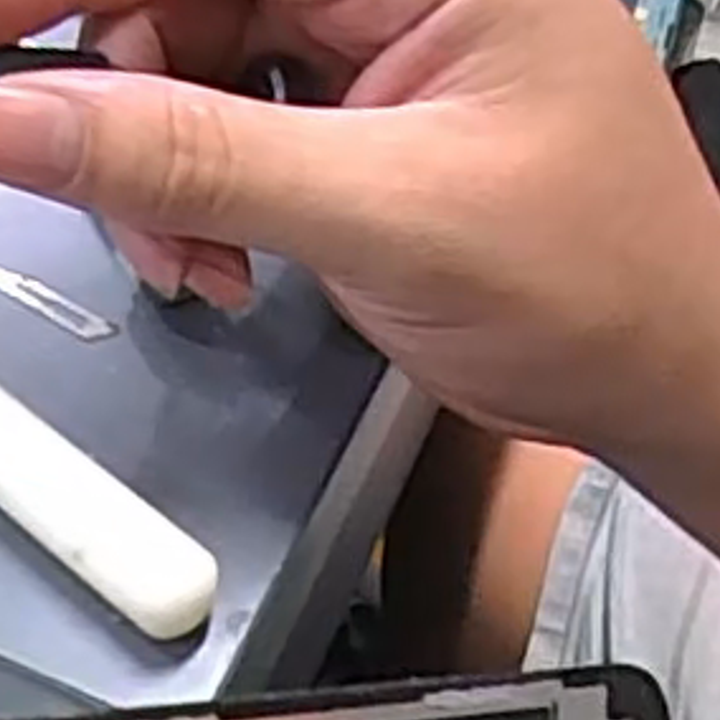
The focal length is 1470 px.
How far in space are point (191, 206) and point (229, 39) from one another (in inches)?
1.80

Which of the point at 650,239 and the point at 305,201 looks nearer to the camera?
the point at 305,201

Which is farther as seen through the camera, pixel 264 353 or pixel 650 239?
pixel 264 353

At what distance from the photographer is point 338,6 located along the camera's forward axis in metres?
0.229

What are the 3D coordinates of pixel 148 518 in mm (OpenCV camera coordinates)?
(-34, 25, 239)

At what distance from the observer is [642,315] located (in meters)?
0.241

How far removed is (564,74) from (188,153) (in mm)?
60

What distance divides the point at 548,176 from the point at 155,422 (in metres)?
0.086

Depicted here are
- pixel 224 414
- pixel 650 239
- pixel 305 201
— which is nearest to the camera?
pixel 305 201

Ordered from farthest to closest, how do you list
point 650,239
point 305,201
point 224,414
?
1. point 224,414
2. point 650,239
3. point 305,201

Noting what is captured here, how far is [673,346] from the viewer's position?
0.810 ft

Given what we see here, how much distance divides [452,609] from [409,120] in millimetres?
345

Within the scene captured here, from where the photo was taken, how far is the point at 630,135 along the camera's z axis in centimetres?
23.4

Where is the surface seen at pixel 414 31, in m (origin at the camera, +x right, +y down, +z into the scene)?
(0.009, -0.051, 0.227)

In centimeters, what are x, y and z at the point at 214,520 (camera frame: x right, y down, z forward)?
(-2.5, 2.7, 25.4)

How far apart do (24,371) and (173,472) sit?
3.4 centimetres

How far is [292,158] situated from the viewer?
21.8cm

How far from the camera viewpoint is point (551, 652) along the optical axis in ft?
1.737

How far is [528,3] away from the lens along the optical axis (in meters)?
0.228

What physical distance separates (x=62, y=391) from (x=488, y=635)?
30.6 cm

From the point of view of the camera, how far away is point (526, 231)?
0.225 metres

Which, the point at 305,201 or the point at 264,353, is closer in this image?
the point at 305,201

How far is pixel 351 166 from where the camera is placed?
219 millimetres
